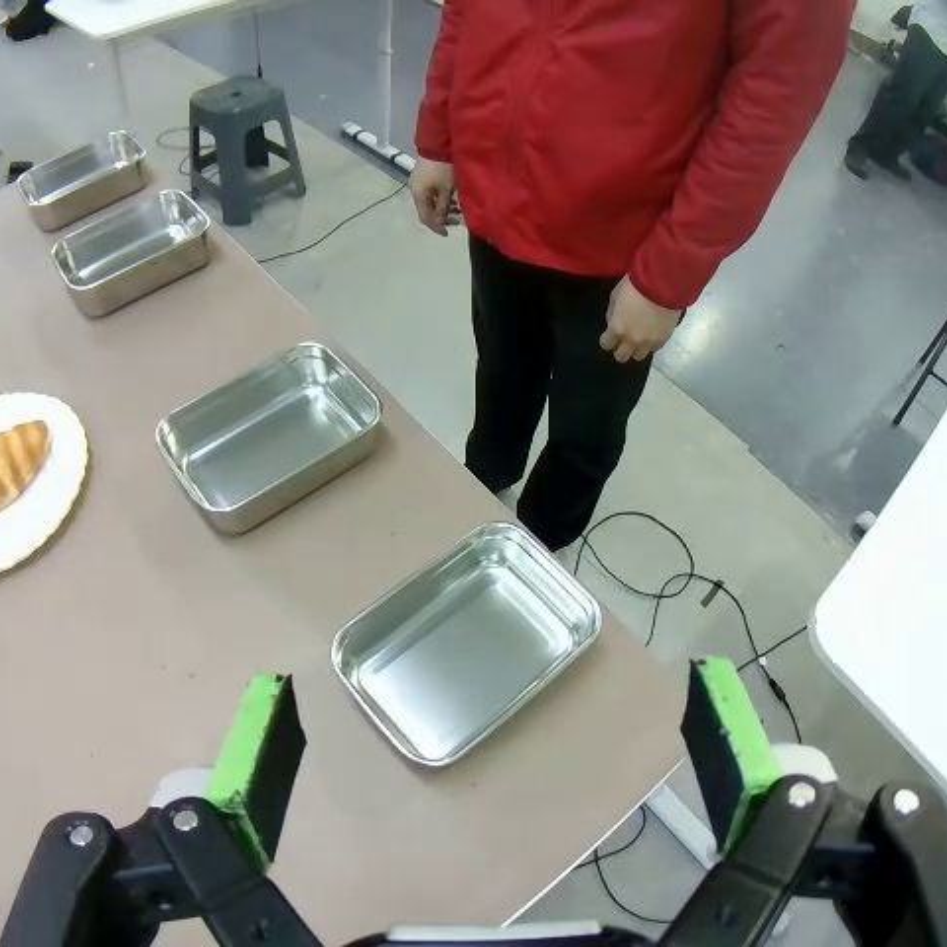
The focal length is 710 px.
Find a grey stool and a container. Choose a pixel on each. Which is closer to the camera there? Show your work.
Grey stool: pixel (231, 109), depth ≈ 197.0 cm
Container: pixel (464, 642), depth ≈ 56.5 cm
Comparison: 56.5 < 197.0
Closer: container
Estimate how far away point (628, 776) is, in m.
0.512
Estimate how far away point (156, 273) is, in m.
0.754
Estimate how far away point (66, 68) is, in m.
3.107
